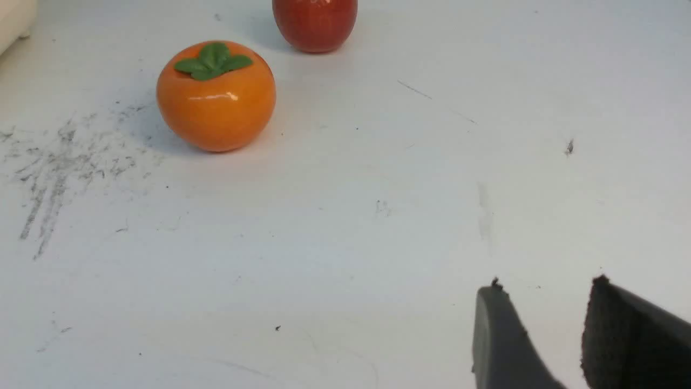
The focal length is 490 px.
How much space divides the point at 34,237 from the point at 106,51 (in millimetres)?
265

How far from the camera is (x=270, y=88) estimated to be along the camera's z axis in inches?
14.01

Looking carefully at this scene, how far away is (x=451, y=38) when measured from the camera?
0.512m

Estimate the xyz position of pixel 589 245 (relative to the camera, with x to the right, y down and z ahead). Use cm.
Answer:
(14.0, 2.5, 29.5)

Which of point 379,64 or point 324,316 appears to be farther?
point 379,64

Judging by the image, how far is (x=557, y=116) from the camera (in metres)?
0.399

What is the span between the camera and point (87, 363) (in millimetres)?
242

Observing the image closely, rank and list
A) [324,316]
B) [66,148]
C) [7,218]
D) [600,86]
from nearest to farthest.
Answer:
[324,316], [7,218], [66,148], [600,86]

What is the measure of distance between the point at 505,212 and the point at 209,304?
0.622 feet

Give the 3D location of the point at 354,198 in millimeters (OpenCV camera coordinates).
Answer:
(0, -3, 329)

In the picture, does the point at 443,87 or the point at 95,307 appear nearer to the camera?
the point at 95,307

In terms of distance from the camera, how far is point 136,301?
0.881ft

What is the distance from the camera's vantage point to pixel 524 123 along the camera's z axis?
1.285 ft

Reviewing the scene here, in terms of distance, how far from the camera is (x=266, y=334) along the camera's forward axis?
0.830 ft

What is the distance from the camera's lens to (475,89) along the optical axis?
43.3cm

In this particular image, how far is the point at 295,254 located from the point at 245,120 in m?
0.108

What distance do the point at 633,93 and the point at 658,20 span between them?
0.588ft
